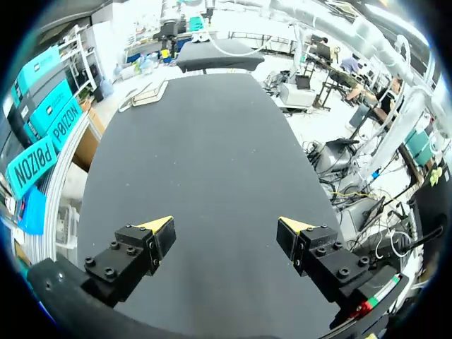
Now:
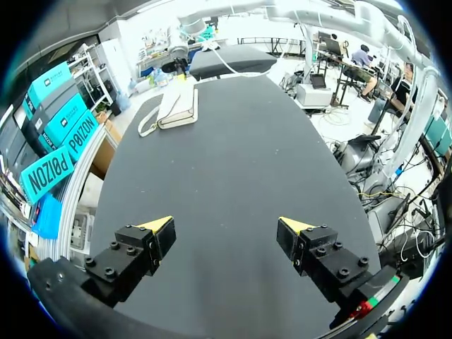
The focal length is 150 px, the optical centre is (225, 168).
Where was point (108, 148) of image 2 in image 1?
[90, 138]
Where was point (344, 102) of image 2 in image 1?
[326, 105]
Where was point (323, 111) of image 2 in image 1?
[305, 111]
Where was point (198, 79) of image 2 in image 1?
[184, 71]
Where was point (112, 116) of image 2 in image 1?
[94, 103]
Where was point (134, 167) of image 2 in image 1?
[119, 160]
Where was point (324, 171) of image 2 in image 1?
[298, 174]
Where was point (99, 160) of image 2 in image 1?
[81, 150]
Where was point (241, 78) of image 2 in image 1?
[228, 76]
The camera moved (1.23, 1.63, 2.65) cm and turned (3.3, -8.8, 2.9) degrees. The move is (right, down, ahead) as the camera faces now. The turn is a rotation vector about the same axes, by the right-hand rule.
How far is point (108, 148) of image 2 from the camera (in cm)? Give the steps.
Match in image 1: (90, 138)
Lens distortion: too large to triangulate
Depth ≈ 86.4 cm
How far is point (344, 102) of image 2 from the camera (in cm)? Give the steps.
Match in image 1: (326, 105)
Lens distortion: too large to triangulate
Depth ≈ 172.7 cm
